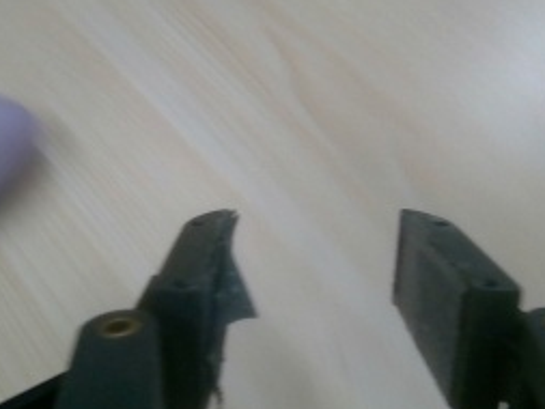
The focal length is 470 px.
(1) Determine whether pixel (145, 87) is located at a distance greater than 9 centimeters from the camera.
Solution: Yes.
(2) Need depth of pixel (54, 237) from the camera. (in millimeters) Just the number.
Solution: 178
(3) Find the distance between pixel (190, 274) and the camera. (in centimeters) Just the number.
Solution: 7.7
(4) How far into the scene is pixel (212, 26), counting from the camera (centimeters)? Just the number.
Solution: 23.1
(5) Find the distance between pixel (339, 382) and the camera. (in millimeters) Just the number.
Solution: 167
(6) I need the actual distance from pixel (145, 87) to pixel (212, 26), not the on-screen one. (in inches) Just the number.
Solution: 1.9
